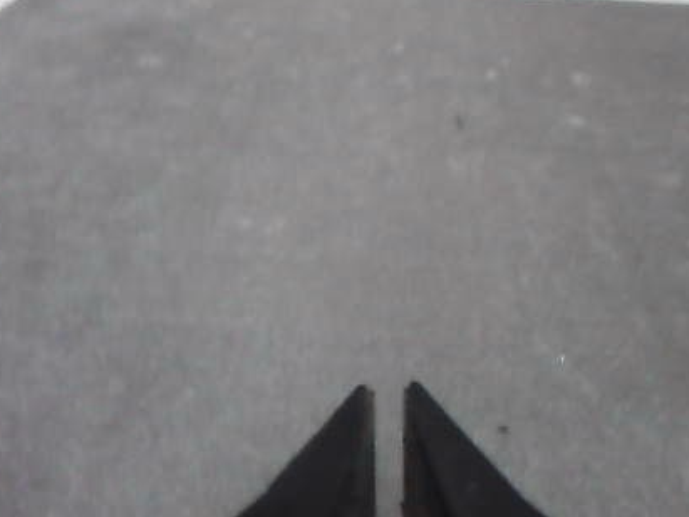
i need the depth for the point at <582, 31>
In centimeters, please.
62.0 cm.

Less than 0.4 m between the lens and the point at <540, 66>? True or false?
False.

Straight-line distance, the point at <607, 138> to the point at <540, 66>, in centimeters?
11.6 cm.

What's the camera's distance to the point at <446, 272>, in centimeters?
34.8 cm.

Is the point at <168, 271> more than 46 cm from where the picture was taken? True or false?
False.

